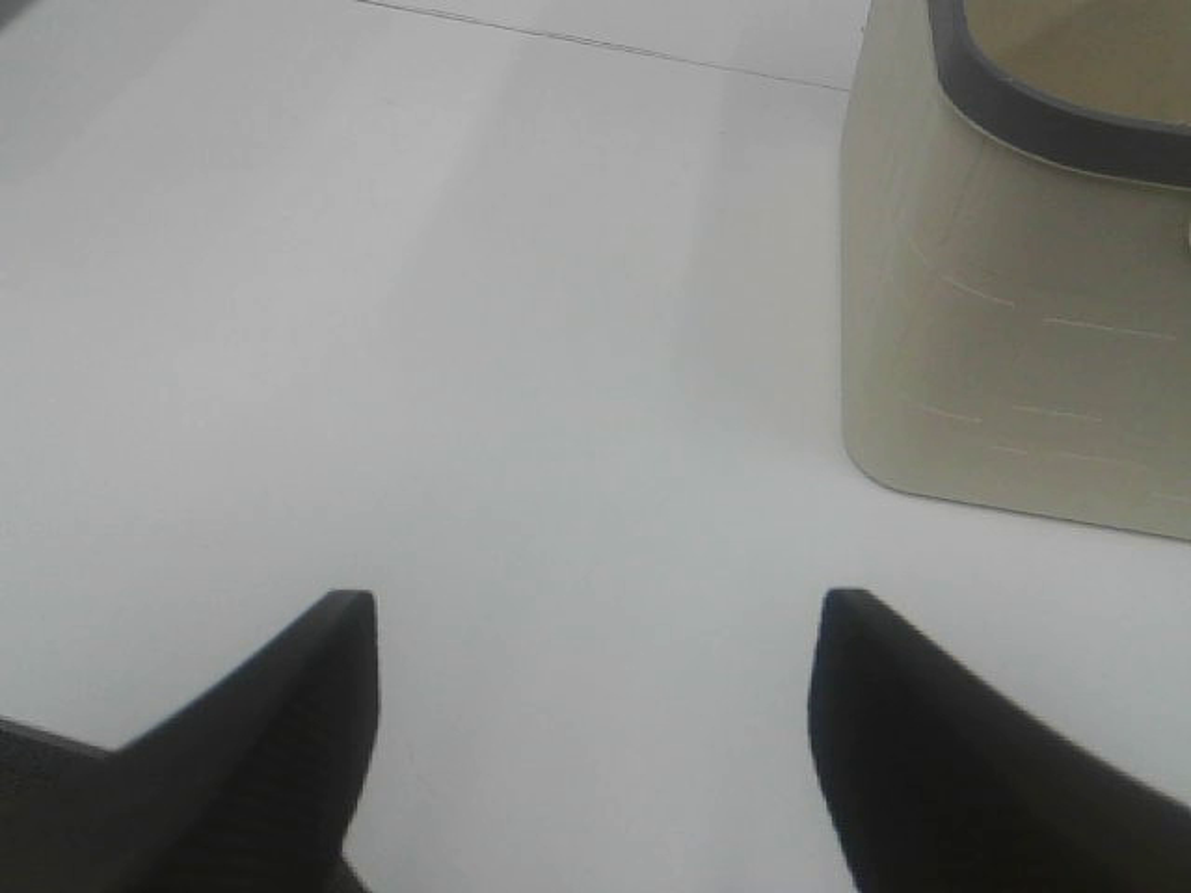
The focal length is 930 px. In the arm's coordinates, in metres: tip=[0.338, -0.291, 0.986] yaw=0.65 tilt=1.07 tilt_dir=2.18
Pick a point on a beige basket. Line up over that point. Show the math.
Beige basket: at (1005, 317)
Going straight down, the gripper lands: below the image
Offset right in the image: about 0.159 m
Offset up in the image: about 0.188 m
Image right, in the arm's axes = (cos(yaw), sin(yaw)) = (cos(0.65), sin(0.65)) = (0.796, 0.605)
Image up, in the arm's axes = (-sin(yaw), cos(yaw)) = (-0.605, 0.796)
Move = offset right * image right + offset up * image up = 0.159 * (0.796, 0.605) + 0.188 * (-0.605, 0.796) = (0.013, 0.246) m
Goal = tip + move = (0.338, -0.291) + (0.013, 0.246) = (0.351, -0.045) m
Length of the move = sqrt(0.013^2 + 0.246^2) = 0.246 m
Lined up already (within 0.02 m)? 0.246 >= 0.02, so no
